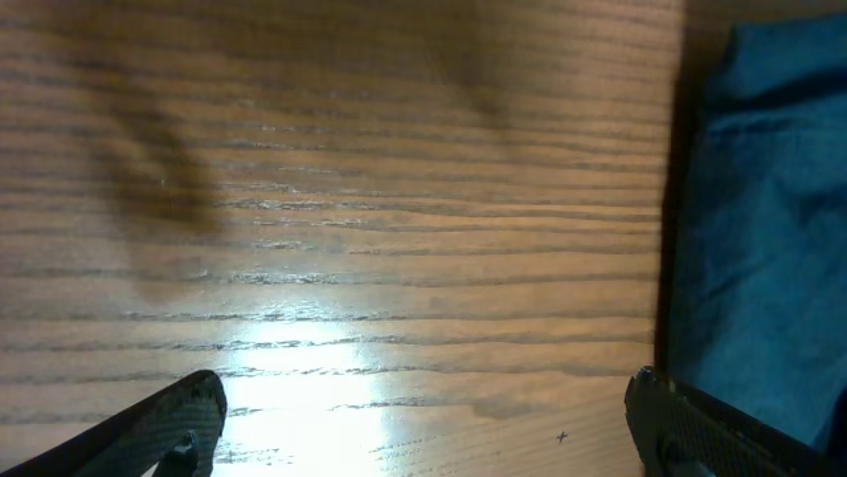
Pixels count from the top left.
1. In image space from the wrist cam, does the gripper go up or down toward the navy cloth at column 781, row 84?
Up.
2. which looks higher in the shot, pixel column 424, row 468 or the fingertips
The fingertips.
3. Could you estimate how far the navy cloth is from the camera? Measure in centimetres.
About 15.8 cm.
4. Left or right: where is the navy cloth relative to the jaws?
Right.
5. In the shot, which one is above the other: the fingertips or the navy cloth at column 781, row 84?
The navy cloth at column 781, row 84.
